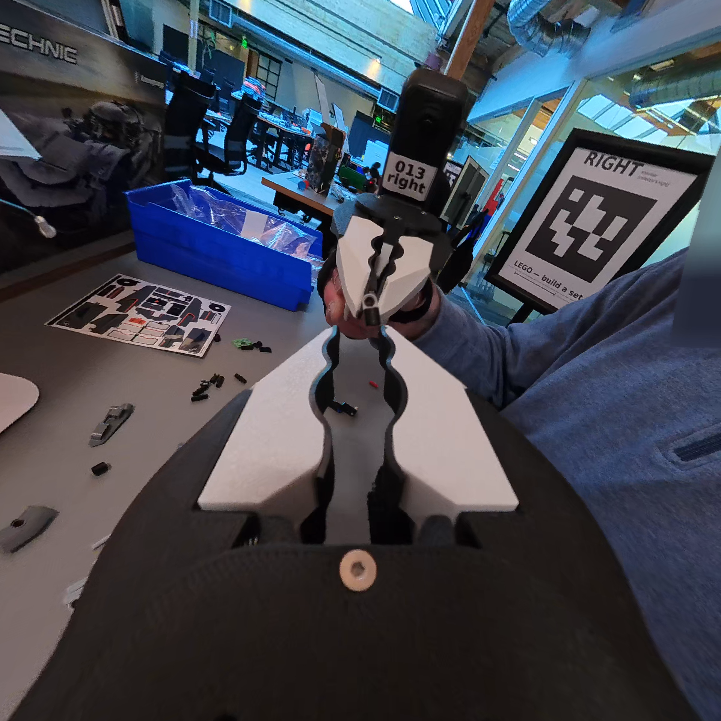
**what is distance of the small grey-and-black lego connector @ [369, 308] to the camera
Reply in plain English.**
The small grey-and-black lego connector @ [369, 308] appears at a camera distance of 15.1 centimeters.

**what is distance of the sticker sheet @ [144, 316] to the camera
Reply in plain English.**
The sticker sheet @ [144, 316] appears at a camera distance of 40.1 centimeters.

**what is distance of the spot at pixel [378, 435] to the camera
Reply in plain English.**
The spot at pixel [378, 435] appears at a camera distance of 39.2 centimeters.

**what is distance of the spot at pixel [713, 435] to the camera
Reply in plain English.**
The spot at pixel [713, 435] appears at a camera distance of 21.4 centimeters.

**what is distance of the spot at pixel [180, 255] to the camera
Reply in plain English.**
The spot at pixel [180, 255] appears at a camera distance of 48.9 centimeters.

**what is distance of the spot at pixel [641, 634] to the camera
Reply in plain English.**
The spot at pixel [641, 634] appears at a camera distance of 4.5 centimeters.

